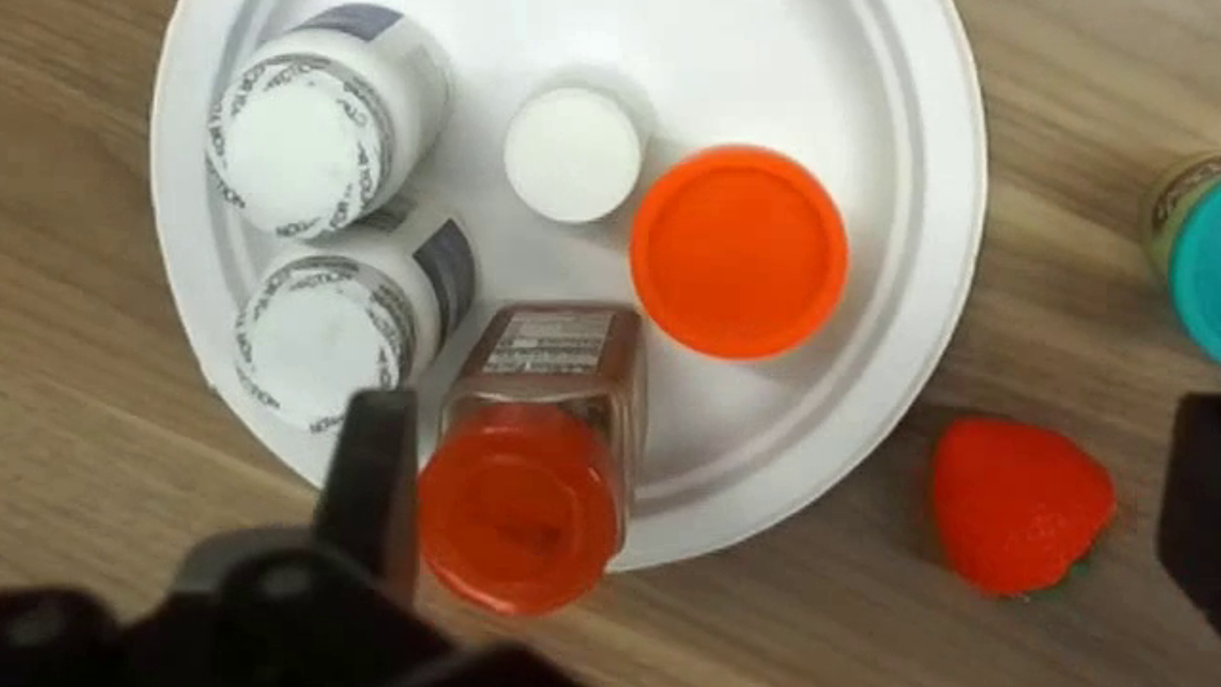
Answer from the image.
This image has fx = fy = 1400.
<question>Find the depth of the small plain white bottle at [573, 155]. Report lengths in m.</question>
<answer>0.324 m.</answer>
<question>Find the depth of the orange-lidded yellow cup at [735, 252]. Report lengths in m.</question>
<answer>0.328 m.</answer>
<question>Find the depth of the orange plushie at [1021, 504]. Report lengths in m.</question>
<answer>0.347 m.</answer>
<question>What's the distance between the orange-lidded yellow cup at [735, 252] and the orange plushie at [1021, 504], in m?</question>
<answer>Approximately 0.098 m.</answer>
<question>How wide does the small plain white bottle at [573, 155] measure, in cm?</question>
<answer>It's about 3.3 cm across.</answer>
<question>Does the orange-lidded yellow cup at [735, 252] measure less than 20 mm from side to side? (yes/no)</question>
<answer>No.</answer>
